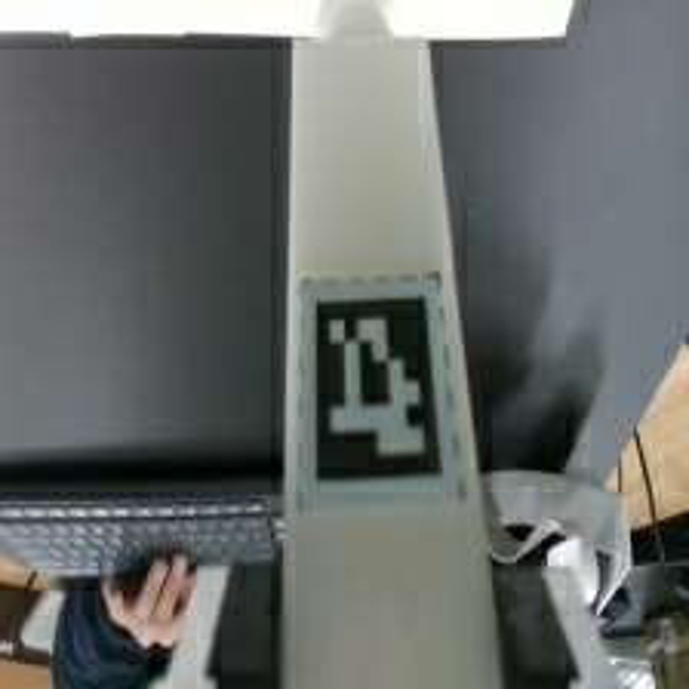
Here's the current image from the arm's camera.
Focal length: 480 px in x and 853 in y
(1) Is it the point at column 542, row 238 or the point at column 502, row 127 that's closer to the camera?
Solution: Closer: the point at column 502, row 127
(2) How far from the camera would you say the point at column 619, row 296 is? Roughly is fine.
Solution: The camera is 36 centimeters from the point at column 619, row 296.
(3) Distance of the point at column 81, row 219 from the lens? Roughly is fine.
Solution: Roughly 32 centimeters.
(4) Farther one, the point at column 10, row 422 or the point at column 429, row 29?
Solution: The point at column 10, row 422 lies farther out.
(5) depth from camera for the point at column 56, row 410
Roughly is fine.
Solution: 43 centimeters from the camera.
